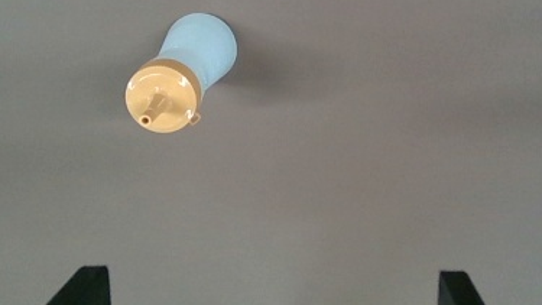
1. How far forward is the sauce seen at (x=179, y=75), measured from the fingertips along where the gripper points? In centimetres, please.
25.0 cm.
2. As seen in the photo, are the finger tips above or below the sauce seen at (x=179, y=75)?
Below.
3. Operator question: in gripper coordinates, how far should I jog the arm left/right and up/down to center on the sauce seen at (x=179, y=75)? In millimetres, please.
Left 86 mm; up 33 mm.
